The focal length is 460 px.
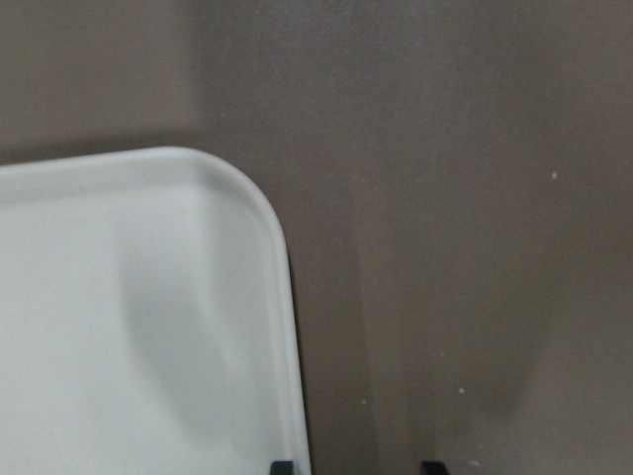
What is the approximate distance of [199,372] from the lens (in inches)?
6.10

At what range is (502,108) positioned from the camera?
0.143 m

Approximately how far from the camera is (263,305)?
0.493 ft

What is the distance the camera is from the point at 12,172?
0.475 ft

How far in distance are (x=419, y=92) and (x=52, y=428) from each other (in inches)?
6.63

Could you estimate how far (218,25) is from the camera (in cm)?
14.6

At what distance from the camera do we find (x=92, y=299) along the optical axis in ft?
0.502

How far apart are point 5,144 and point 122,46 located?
52mm

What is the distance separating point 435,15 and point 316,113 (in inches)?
1.87

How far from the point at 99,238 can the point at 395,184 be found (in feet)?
0.322

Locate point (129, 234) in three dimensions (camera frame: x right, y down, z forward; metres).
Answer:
(-0.062, -0.001, 0.150)

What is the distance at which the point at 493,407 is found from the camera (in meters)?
0.153

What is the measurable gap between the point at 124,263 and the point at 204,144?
4.7 centimetres

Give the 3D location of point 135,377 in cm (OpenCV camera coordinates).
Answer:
(-6.2, 4.8, 15.6)

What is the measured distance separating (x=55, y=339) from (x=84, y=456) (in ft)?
0.141

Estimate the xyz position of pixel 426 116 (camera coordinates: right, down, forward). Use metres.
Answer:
(0.035, -0.038, 0.145)

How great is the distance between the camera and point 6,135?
15.3cm

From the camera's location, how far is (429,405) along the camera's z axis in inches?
6.06
